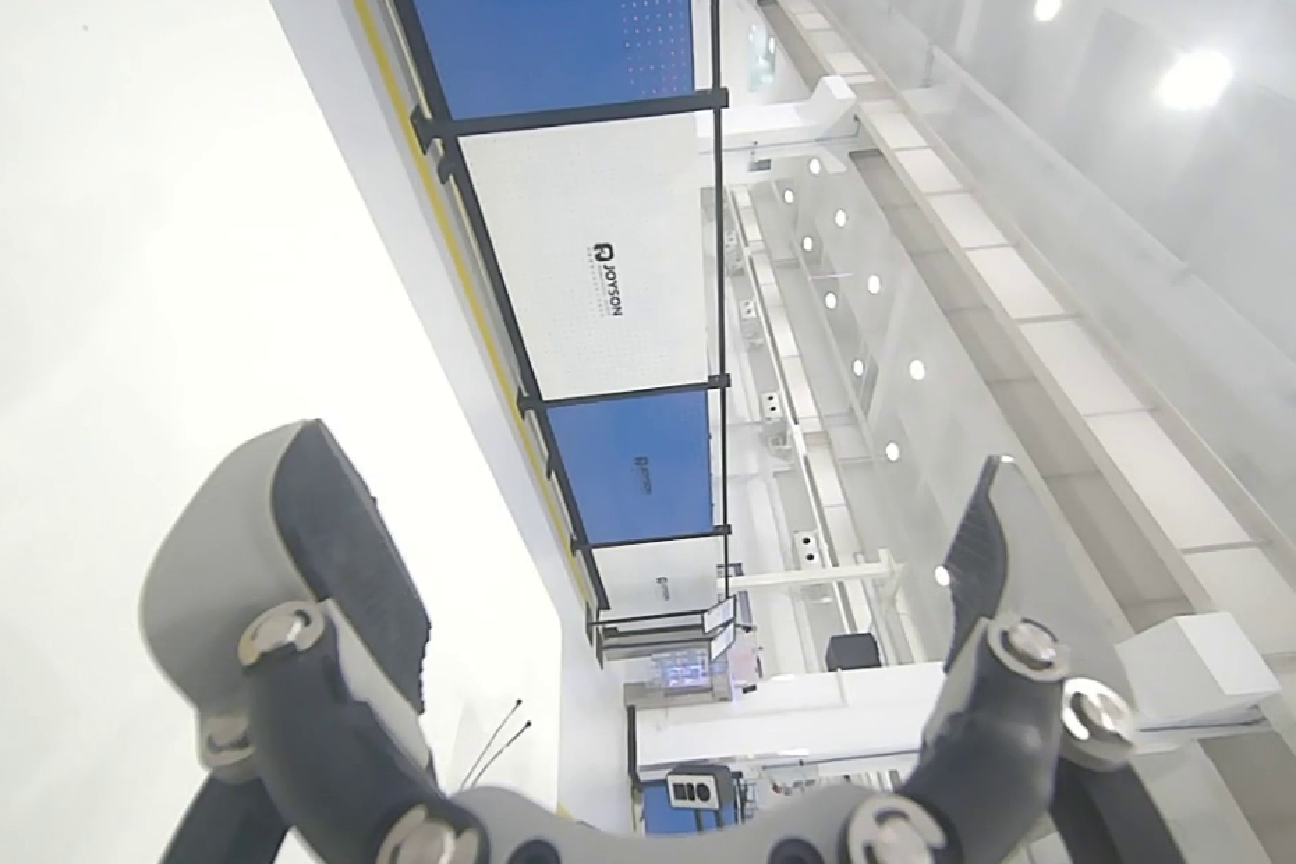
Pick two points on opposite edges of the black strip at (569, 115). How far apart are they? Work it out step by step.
True size: about 88.2 cm
Edge pixels: (434, 132), (728, 96)
Size in pixels = sqrt((728 - 434)^2 + (132 - 96)^2) = 296 px
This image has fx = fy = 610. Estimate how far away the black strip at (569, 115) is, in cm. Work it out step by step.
Depth = focal length * true size / size in pixels = 610 * 88.2 / 296 = 181.8 cm
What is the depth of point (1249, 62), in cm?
300.1
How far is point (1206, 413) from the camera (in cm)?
368.9
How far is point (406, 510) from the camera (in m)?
0.469
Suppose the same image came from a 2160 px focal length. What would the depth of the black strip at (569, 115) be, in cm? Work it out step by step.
Depth = focal length * true size / size in pixels = 2160 * 88.2 / 296 = 643.6 cm
